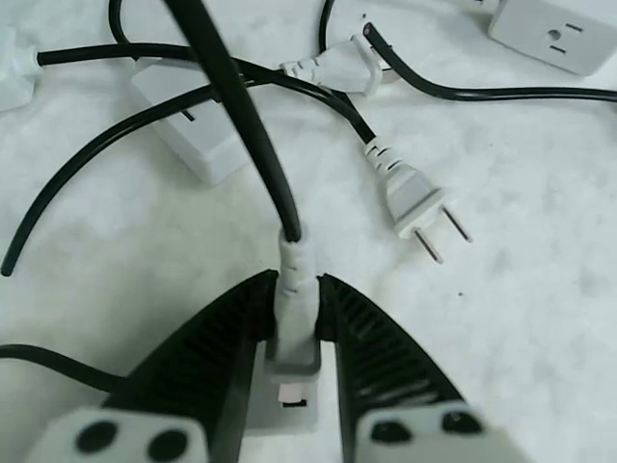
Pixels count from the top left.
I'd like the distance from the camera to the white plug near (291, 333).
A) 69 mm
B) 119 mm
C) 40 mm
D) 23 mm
B) 119 mm

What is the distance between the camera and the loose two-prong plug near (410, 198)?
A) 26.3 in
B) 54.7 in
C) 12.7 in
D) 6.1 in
D) 6.1 in

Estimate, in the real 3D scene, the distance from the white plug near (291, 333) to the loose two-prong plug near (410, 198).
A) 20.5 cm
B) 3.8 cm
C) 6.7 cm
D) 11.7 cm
C) 6.7 cm

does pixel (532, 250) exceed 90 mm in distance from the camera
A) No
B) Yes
B) Yes

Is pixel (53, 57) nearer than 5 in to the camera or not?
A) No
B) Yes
A) No

